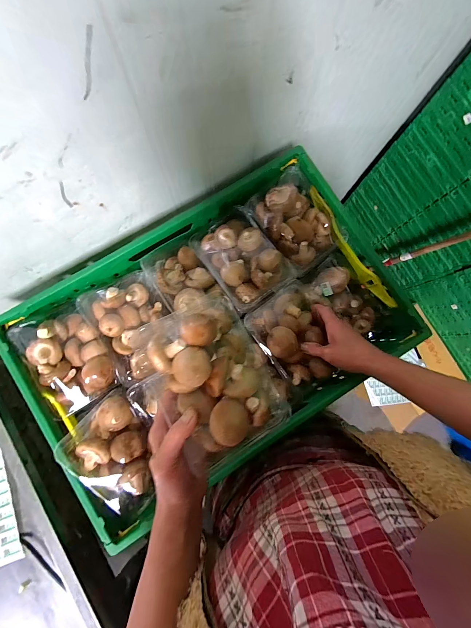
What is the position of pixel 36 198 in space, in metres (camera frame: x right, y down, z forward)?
(-0.241, -0.140, 0.314)

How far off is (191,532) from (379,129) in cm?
85.3

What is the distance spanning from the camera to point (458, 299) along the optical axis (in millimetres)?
740

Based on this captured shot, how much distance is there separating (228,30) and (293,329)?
1.225ft

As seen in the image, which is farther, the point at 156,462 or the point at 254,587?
the point at 156,462

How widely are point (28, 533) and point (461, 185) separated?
1.102 metres

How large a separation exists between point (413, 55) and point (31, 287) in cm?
77.6

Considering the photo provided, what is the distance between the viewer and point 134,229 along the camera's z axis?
0.467 m

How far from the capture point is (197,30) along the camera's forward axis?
24.8cm

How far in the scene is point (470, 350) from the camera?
789mm

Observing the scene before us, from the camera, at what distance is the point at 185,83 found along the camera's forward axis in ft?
0.928

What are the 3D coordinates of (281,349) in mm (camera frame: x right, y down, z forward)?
(77, 59, 429)

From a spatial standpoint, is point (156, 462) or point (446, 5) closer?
point (156, 462)

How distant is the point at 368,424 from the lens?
1113mm

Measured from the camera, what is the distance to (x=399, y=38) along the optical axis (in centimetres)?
40.3

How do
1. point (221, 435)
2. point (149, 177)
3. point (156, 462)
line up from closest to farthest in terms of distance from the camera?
point (156, 462) < point (221, 435) < point (149, 177)

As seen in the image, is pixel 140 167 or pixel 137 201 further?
pixel 137 201

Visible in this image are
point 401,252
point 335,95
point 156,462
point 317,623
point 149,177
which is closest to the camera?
point 317,623

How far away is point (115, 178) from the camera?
34.8 centimetres

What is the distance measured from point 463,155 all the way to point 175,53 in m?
0.651

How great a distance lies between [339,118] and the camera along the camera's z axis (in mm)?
503

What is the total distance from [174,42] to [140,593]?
53.2cm

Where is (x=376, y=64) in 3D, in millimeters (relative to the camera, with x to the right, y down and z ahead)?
(231, -410, 426)
